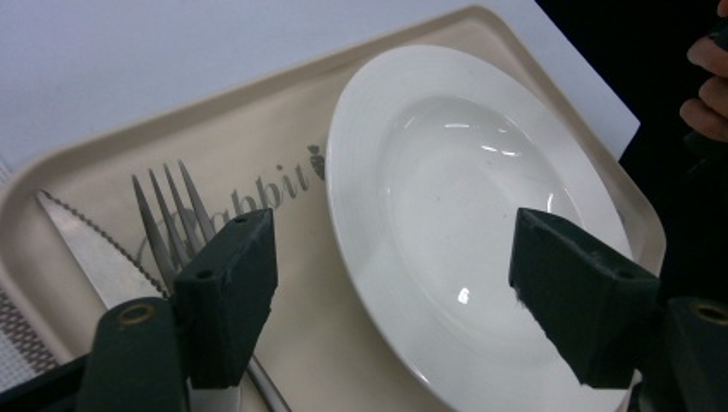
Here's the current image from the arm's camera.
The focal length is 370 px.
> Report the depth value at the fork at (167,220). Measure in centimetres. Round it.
~15cm
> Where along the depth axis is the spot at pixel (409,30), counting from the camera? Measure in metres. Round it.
~0.27m
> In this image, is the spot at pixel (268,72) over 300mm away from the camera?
no
